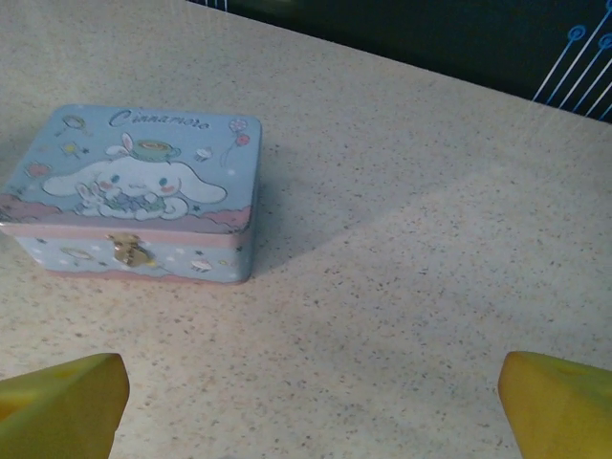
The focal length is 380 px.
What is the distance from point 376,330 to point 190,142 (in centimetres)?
21.1

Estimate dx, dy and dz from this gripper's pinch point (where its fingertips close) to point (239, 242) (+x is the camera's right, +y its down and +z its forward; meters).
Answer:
(-0.049, -0.028, 0.169)

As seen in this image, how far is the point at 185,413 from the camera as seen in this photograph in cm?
25.1

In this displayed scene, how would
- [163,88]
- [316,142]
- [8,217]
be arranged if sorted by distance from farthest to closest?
[163,88] → [316,142] → [8,217]

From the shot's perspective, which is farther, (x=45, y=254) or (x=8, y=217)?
(x=45, y=254)

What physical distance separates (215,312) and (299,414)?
3.93 inches

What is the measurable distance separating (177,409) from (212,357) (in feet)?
0.135

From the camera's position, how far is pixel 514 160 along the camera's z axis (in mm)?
439

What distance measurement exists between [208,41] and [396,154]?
327mm

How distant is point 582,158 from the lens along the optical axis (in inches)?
17.83

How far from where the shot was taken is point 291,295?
1.019 feet

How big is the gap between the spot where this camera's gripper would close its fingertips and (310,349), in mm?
200

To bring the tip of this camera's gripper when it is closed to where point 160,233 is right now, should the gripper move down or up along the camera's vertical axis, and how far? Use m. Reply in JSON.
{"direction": "up", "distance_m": 0.034}

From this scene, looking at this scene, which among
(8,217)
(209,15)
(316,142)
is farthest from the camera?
(209,15)

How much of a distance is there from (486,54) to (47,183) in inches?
21.68

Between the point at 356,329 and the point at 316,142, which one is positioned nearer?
the point at 356,329

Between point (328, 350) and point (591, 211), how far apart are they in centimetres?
33.1

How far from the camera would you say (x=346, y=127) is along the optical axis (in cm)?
44.7

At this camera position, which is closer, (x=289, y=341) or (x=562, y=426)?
(x=562, y=426)

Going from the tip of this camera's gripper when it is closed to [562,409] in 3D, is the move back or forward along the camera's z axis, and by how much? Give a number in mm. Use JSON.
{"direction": "back", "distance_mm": 21}

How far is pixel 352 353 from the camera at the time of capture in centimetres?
28.6

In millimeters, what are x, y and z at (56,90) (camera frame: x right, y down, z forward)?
(-299, -171, 442)

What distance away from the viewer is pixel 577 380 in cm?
7.3

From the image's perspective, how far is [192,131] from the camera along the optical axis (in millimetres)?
307

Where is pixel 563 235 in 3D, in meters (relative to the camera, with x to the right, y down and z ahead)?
(0.260, 0.002, 0.376)

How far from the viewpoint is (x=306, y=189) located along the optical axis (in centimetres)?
38.2

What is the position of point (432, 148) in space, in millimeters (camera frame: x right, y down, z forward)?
(147, -99, 438)
